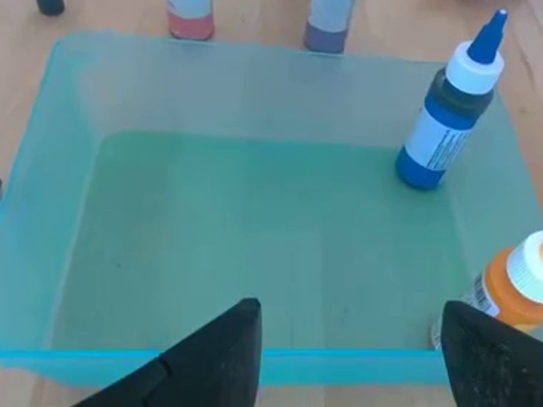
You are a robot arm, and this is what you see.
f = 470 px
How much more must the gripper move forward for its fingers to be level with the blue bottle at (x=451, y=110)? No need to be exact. 7 inches
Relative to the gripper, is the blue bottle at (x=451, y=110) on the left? no
